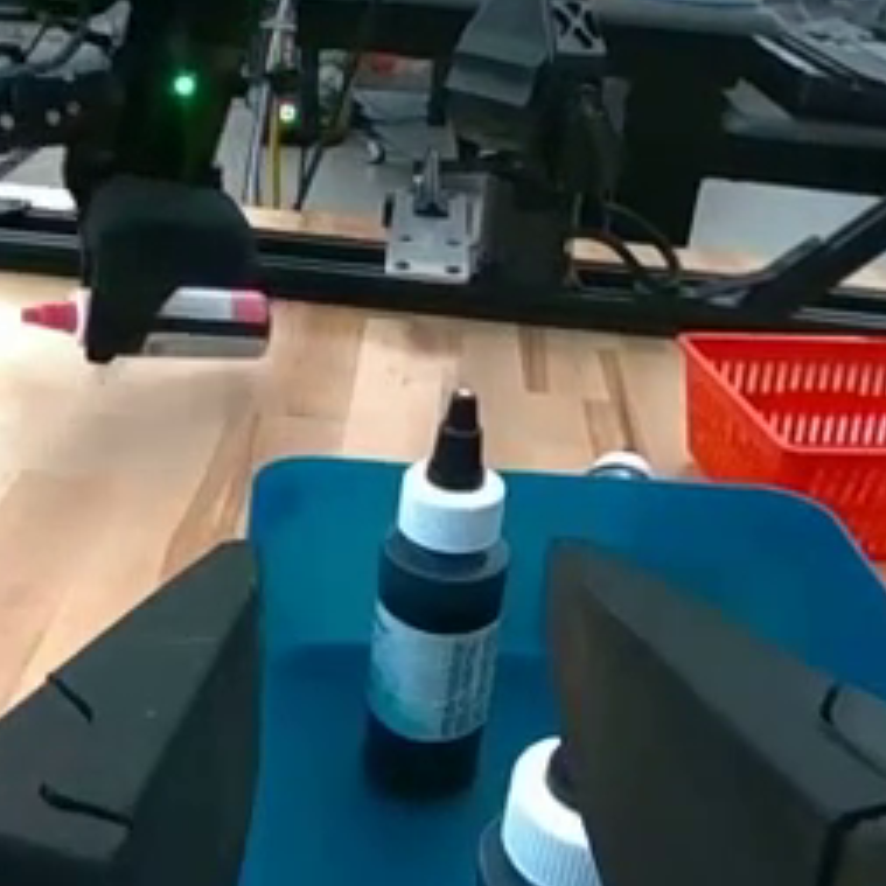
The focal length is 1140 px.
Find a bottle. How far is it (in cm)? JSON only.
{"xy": [446, 558], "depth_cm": 29.7}
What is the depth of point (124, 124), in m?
0.478
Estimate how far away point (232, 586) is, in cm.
9.2
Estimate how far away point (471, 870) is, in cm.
30.5
